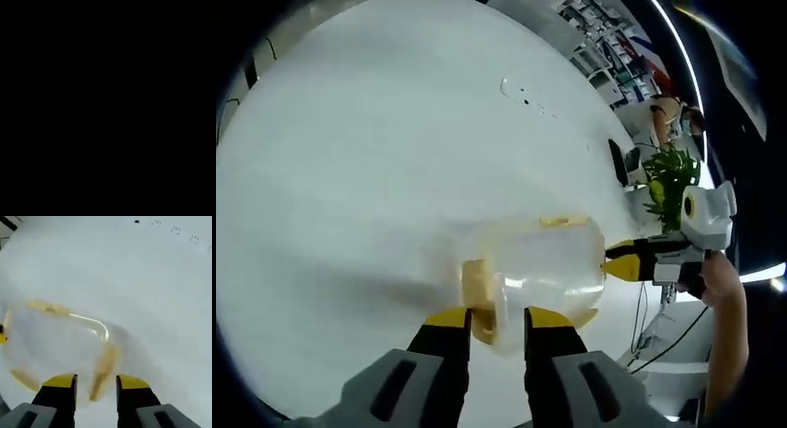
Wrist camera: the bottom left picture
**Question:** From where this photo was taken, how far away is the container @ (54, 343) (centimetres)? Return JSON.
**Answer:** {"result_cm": 22}

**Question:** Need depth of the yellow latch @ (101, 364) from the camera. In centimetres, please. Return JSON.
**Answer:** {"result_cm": 19}

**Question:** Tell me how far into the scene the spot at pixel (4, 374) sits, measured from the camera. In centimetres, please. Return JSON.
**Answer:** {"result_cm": 26}

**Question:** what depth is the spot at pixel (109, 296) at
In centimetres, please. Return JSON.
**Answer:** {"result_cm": 21}

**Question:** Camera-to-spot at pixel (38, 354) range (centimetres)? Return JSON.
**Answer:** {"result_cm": 23}

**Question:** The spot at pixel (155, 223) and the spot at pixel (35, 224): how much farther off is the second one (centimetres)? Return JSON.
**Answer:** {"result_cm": 11}

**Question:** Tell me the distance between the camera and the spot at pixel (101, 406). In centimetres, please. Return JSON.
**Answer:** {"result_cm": 18}

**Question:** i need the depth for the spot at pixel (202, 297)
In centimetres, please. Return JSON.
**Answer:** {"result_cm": 17}

